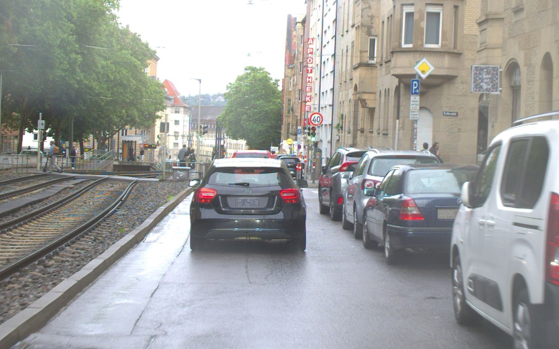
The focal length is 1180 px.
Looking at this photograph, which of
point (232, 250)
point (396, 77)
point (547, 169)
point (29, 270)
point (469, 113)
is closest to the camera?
point (547, 169)

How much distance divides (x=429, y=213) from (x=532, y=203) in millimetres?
8102

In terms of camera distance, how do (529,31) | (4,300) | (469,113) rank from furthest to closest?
1. (469,113)
2. (529,31)
3. (4,300)

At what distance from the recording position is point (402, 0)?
4876 cm

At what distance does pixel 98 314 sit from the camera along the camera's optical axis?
11.1 metres

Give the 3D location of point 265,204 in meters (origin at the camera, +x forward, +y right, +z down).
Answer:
(17.13, -0.20, 0.43)

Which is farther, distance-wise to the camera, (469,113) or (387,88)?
(387,88)

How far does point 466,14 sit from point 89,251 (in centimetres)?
3275

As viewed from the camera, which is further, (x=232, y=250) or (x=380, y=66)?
(x=380, y=66)

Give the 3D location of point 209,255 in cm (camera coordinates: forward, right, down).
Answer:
(1724, -102, 117)

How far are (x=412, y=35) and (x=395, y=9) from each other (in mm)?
9439

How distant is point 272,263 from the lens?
1694 centimetres

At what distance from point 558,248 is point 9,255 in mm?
11302

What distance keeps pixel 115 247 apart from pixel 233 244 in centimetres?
177

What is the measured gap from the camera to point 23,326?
935 centimetres

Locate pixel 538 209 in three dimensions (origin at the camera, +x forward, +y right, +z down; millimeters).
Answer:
(7350, 1605, 216)

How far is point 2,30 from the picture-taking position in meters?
55.9

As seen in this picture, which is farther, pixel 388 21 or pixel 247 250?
pixel 388 21

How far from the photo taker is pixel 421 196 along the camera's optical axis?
604 inches

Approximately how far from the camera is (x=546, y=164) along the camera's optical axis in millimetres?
7363

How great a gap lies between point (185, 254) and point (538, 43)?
44.4ft

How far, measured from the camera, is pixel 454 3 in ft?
154

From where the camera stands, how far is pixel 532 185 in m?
7.26
